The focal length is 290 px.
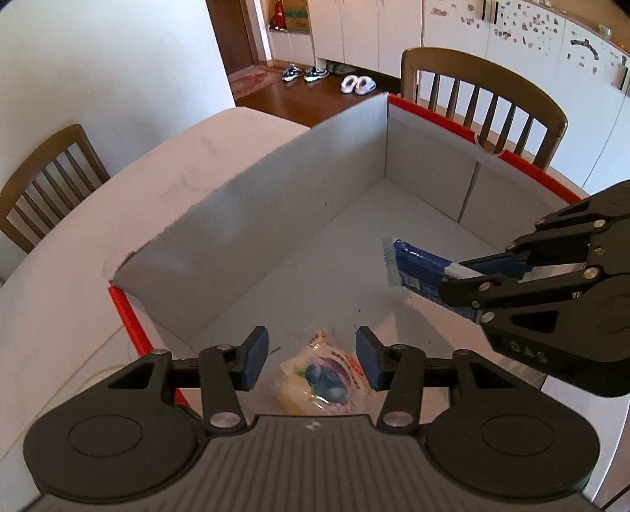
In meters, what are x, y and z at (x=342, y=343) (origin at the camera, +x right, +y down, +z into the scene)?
(0.025, 0.064, 0.228)

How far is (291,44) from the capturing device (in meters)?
2.128

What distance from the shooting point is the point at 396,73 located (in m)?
1.693

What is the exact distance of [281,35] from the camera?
83.15 inches

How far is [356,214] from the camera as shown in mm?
301

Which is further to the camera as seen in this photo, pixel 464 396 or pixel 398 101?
pixel 398 101

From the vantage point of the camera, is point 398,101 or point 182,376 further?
point 398,101

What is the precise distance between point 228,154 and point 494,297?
385mm

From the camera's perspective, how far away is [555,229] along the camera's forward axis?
0.125m

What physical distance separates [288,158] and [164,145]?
0.356 meters

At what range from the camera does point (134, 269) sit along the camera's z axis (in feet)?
0.533

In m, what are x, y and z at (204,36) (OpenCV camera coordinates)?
(-0.414, -0.874, 0.834)

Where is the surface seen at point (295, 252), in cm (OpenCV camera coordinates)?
(-1.6, -1.0, 28.2)

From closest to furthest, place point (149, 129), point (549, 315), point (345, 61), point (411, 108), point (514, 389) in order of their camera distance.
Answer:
point (514, 389), point (549, 315), point (411, 108), point (149, 129), point (345, 61)

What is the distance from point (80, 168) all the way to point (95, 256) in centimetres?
77.7

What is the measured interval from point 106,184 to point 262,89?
2.236 metres

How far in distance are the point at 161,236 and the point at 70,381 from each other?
9.36 inches

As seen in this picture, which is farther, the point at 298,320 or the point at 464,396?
the point at 298,320

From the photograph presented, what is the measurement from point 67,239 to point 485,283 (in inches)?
20.74

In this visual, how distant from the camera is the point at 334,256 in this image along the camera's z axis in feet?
0.902

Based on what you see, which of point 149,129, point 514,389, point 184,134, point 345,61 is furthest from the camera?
point 345,61

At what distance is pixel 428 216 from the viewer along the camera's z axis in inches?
11.43

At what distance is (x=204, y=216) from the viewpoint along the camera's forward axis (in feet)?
0.607
